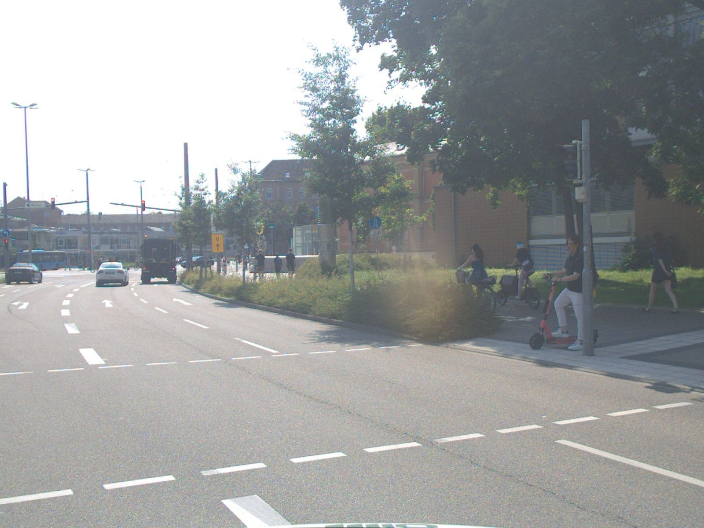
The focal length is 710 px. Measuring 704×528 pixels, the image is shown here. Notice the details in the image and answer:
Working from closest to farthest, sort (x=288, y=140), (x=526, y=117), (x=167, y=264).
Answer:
(x=526, y=117)
(x=288, y=140)
(x=167, y=264)

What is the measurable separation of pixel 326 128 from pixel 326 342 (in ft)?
22.0

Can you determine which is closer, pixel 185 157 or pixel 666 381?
pixel 666 381

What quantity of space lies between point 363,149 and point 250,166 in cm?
1229

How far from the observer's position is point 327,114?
18.8 m

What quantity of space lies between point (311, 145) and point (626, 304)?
862 cm

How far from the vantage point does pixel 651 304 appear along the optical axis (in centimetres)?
1597

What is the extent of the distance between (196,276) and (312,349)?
1232 inches

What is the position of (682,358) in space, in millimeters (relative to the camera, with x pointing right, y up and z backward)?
(4836, -1323, -10473)

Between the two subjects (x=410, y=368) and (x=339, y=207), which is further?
(x=339, y=207)

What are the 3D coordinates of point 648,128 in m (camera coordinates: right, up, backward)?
(7.15, 3.13, -17.22)

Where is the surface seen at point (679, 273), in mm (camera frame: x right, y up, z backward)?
(7156, -188, -15604)

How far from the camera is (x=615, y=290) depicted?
2020cm

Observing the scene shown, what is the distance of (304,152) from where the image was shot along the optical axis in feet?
58.3

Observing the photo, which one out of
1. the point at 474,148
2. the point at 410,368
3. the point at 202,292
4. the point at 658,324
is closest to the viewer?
the point at 410,368

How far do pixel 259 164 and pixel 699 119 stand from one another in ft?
59.9

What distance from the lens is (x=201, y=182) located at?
134ft

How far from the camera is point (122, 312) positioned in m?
23.2

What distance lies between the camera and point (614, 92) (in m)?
18.1

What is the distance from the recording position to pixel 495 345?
1262 centimetres

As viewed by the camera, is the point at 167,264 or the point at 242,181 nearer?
the point at 242,181

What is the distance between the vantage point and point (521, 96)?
17485mm

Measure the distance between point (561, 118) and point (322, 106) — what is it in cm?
651
